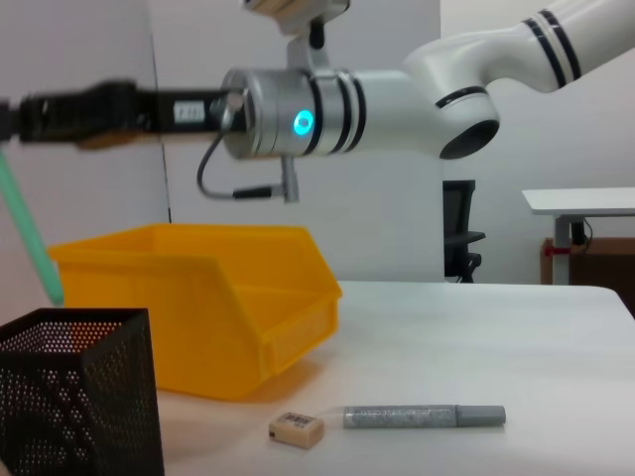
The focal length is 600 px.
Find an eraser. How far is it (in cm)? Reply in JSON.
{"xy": [296, 428], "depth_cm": 40.4}
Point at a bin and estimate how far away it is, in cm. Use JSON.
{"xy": [198, 297], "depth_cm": 45.4}
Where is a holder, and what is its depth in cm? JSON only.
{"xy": [74, 398], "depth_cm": 29.3}
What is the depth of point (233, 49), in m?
0.831
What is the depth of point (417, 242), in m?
0.827
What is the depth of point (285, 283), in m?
0.566
